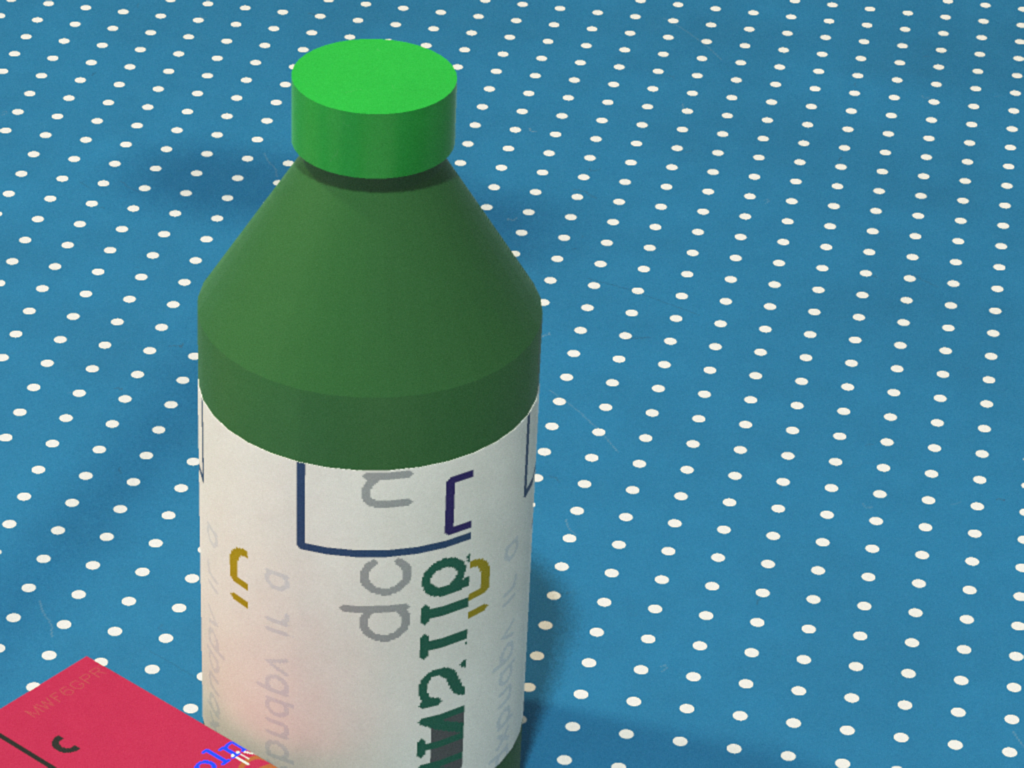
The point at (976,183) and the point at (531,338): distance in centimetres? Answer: 32.0 centimetres
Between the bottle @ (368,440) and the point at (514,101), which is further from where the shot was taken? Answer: the point at (514,101)
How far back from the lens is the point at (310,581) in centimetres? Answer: 61.9 centimetres
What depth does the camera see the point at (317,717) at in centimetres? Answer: 63.6 centimetres
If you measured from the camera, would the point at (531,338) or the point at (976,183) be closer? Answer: the point at (531,338)
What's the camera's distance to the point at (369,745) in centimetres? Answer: 63.8 centimetres
